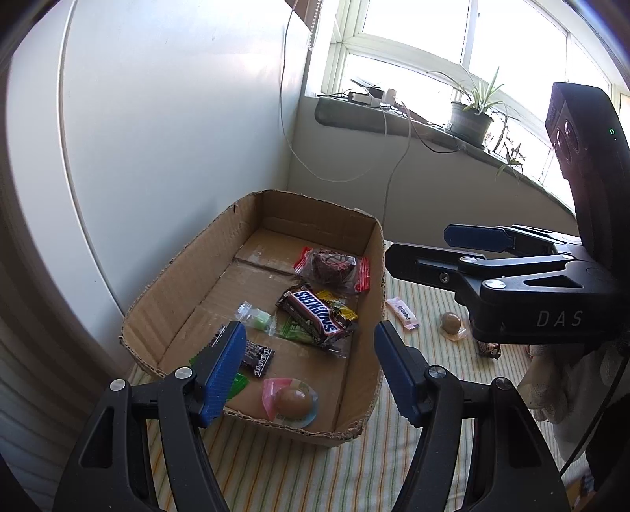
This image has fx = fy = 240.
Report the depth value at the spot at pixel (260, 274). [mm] The spot at pixel (260, 274) appears at a camera distance of 269mm.
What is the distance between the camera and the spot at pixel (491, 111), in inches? Looking through the camera, the spot at pixel (491, 111) is about 18.7in away.
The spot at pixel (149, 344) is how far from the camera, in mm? The distance from the camera to the spot at pixel (149, 344) is 151mm.
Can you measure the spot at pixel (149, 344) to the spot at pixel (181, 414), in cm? A string stretched from the spot at pixel (149, 344) to the spot at pixel (181, 414) would measure 13.4cm.
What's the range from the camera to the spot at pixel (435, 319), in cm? Measured from the camera, the spot at pixel (435, 319) is 26.1cm away.
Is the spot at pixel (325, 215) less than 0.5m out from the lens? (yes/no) yes
